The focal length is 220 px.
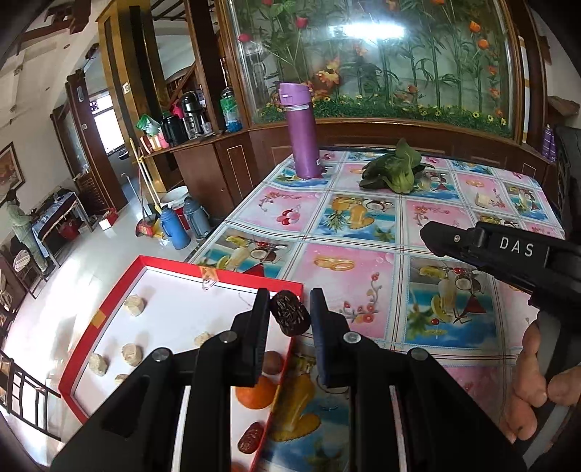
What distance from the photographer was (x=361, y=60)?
891 millimetres

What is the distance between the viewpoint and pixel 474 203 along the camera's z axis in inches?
13.01

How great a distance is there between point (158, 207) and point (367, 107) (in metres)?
1.936

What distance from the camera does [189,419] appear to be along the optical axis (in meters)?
0.039

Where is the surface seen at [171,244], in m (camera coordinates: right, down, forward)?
(-1.014, 0.045, 1.759)

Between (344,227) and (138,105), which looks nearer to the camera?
(344,227)

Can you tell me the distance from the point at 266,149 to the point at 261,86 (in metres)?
0.435

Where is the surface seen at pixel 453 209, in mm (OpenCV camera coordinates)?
(306, -56, 328)

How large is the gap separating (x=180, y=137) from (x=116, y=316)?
5.130 ft

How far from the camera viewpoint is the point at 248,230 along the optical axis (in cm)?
37.1

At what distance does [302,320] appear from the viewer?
112mm

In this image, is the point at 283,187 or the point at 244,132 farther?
the point at 244,132

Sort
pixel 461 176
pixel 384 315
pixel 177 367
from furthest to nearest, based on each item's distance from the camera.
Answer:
pixel 461 176
pixel 384 315
pixel 177 367

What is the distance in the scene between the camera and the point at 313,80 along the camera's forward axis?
3.433 feet

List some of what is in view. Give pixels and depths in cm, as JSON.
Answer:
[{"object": "dark date", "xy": [289, 315], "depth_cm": 11.2}, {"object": "red tray", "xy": [163, 314], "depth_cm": 24.3}]

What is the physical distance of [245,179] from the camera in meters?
1.519

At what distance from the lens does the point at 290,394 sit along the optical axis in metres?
0.169

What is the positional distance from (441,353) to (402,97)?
131.1 centimetres
